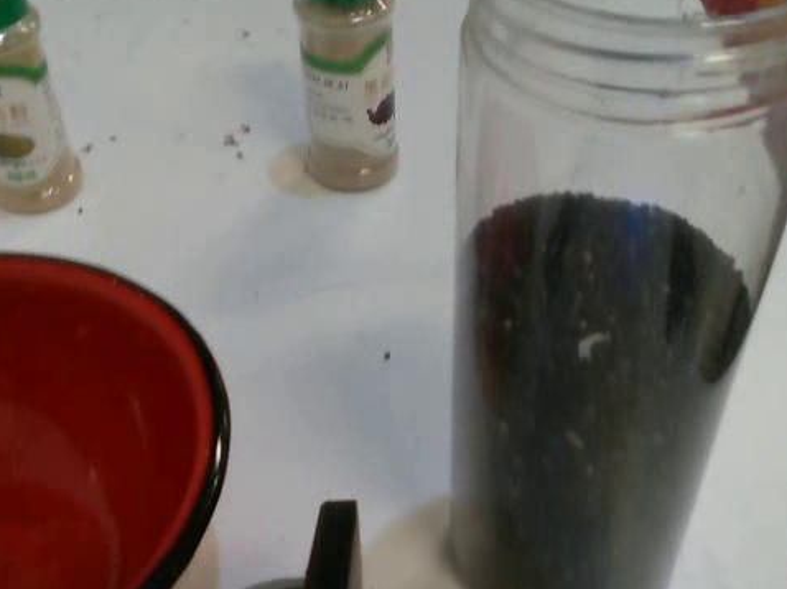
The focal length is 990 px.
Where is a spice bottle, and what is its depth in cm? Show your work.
Location: (349, 78)
Edge pixels: (303, 77), (394, 75)
Size in pixels = √((394 − 303)² + (77 − 75)²) = 91 px
True size ≈ 3.5 cm
Distance from the camera = focal length × true size / size in pixels = 990 × 3.5 / 91 = 38.1 cm
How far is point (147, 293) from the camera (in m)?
0.285
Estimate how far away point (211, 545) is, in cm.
30.0
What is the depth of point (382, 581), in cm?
28.9
